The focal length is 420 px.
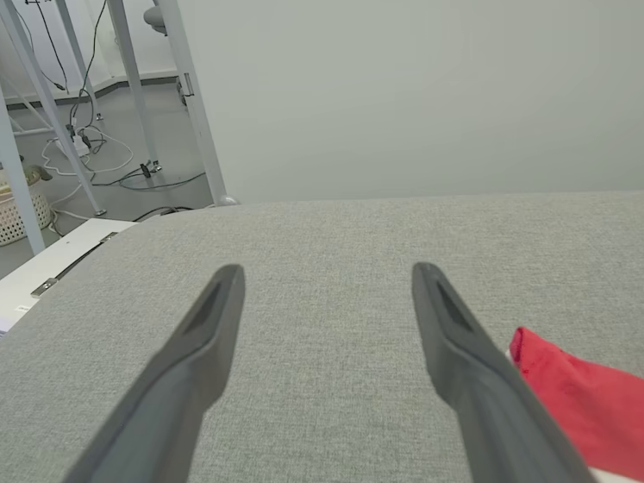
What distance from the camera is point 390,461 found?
202 mm

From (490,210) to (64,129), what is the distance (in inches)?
51.08

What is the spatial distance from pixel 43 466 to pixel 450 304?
25.2cm

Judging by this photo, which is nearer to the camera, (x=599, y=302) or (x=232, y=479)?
(x=232, y=479)

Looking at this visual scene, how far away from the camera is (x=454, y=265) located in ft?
1.048

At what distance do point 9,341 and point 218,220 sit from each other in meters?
0.216

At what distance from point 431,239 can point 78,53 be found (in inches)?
93.45

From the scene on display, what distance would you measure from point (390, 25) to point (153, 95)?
2562mm

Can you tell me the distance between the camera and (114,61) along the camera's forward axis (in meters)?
2.682

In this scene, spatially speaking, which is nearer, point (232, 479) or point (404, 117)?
point (232, 479)

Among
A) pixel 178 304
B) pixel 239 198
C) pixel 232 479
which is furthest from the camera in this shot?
pixel 239 198

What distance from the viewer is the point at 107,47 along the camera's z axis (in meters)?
2.618

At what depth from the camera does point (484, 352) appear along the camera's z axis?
0.078 meters

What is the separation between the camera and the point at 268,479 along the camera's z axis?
20.3cm

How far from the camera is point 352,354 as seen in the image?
0.260m

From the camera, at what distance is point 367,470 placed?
0.659 feet

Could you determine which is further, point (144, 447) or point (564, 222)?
point (564, 222)

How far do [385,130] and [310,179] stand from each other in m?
0.151

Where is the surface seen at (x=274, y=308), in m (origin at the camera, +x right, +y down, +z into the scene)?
(-0.034, 0.048, 0.304)

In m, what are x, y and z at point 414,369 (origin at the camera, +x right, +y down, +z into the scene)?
(0.054, 0.074, 0.244)

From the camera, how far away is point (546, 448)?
0.202ft

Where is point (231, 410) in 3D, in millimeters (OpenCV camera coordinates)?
(-51, 97, 237)

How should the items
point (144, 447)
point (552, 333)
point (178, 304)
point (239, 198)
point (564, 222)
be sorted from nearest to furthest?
1. point (144, 447)
2. point (552, 333)
3. point (178, 304)
4. point (564, 222)
5. point (239, 198)
